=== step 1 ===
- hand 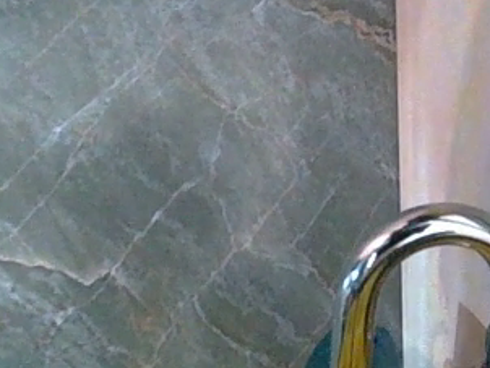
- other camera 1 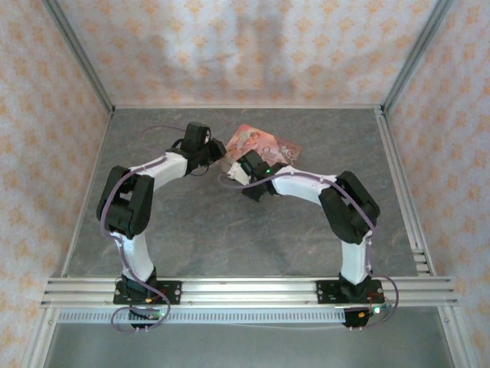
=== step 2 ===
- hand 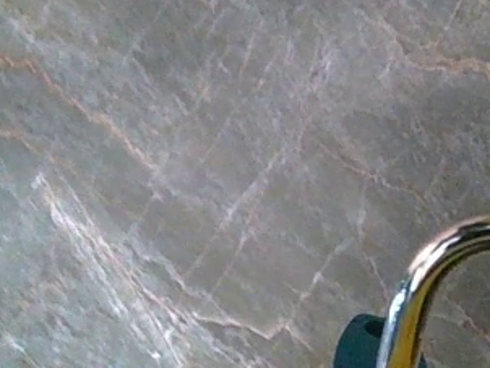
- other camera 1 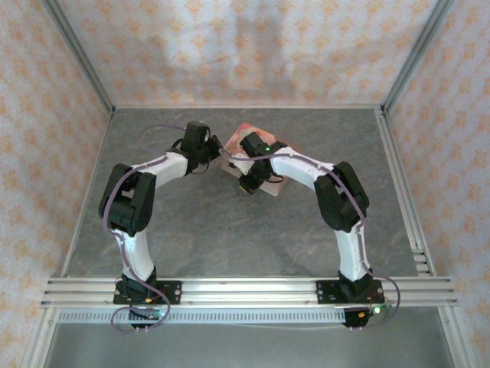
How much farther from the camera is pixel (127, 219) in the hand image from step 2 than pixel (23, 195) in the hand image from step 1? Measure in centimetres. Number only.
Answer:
2.4
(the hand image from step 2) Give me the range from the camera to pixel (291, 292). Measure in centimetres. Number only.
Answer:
12.7
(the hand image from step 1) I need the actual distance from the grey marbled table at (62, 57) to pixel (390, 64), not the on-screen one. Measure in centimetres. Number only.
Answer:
5.9
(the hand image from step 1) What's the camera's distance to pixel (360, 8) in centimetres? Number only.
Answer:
12.0
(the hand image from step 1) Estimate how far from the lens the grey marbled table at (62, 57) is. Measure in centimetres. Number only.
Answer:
11.3
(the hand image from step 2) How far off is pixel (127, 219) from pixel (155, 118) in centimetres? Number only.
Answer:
2.2
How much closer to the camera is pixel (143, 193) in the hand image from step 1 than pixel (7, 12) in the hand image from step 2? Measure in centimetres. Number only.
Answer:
2.6
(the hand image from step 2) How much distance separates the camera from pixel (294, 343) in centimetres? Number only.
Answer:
12.7
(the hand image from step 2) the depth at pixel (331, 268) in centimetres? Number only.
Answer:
12.4
